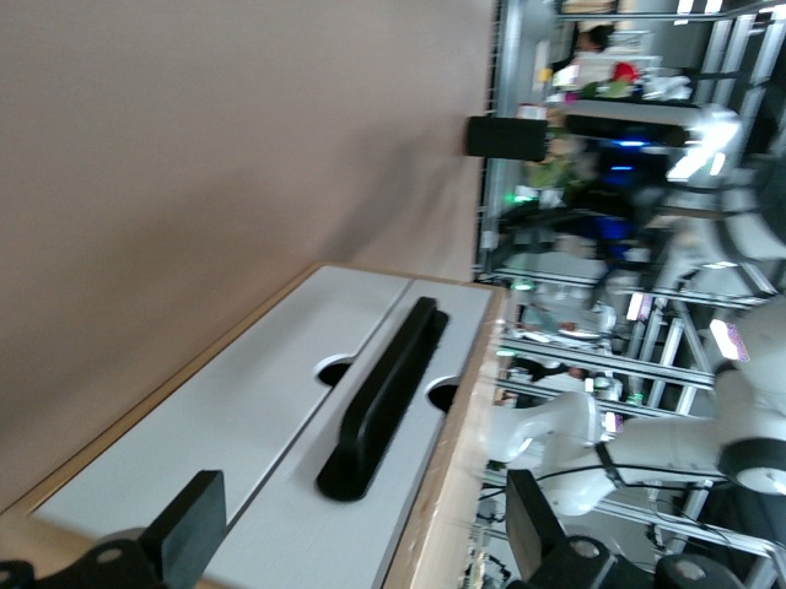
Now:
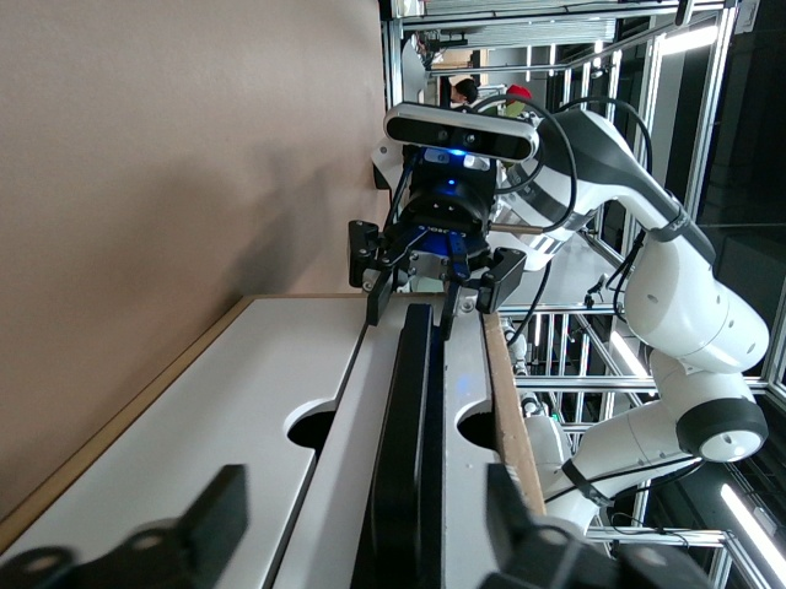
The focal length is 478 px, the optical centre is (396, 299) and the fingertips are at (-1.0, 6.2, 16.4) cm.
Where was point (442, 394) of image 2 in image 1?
[426, 366]
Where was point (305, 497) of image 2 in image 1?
[314, 415]
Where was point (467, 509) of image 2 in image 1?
[408, 444]
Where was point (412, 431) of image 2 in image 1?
[377, 385]
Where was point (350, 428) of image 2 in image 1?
[356, 378]
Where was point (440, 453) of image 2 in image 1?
[405, 406]
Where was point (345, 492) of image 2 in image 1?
[339, 417]
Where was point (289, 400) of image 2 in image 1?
[322, 351]
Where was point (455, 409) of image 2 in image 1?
[431, 378]
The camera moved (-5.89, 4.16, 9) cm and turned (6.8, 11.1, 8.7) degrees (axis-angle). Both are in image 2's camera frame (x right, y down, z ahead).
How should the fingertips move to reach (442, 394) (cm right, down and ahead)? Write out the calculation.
Match in image 1: (426, 366)
Lens distortion: small
With the camera's turn undone = (426, 366) rotated by (-6.8, -11.1, -8.7) degrees = (347, 427)
Shift in x = 347 - 442 = -95 px
Pixels from centre = 347 - 396 = -49 px
Depth = (focal length · move right - pixels from centre · move ahead) / shift = (478 · (-5.89) - (-49) · 9) / (-95) = (-2815.42 - (-441)) / (-95) = -2374.42 / (-95) = 25.0 cm
Right of the camera = (x - centre x) · depth / focal length = (442 - 396) · 25.0 / 478 = 2.4 cm
Down from the camera = (y - centre y) · depth / focal length = (394 - 299) · 25.0 / 478 = 5.0 cm
Offset = (right, down, depth) - fingertips = (2.4, 5.0, 25.0) - (-1.0, 6.2, 16.4) = (3.4, -1.2, 8.6) cm
Between the fingers? no
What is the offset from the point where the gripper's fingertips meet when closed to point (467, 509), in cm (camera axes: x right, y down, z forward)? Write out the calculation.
Match in image 1: (408, 444)
Lens distortion: small
With the camera's turn undone = (408, 444) rotated by (-6.8, -11.1, -8.7) degrees = (341, 514)
Shift in x = 341 - 467 = -126 px
Pixels from centre = 341 - 396 = -55 px
Depth = (focal length · move right - pixels from centre · move ahead) / shift = (478 · (-5.89) - (-55) · 9) / (-126) = (-2815.42 - (-495)) / (-126) = -2320.42 / (-126) = 18.4 cm
Right of the camera = (x - centre x) · depth / focal length = (467 - 396) · 18.4 / 478 = 2.7 cm
Down from the camera = (y - centre y) · depth / focal length = (509 - 299) · 18.4 / 478 = 8.1 cm
Offset = (right, down, depth) - fingertips = (2.7, 8.1, 18.4) - (-1.0, 6.2, 16.4) = (3.7, 1.9, 2.0) cm
Between the fingers? no
